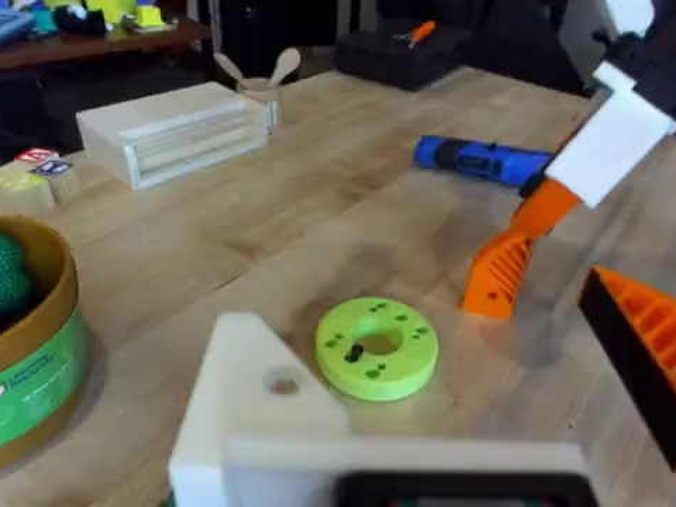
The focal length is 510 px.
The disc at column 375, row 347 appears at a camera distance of 0.388 m.
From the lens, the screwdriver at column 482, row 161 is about 0.608 m away.
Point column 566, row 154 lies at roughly 0.318 m from the camera.
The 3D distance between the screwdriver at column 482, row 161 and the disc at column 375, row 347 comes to 0.319 m.
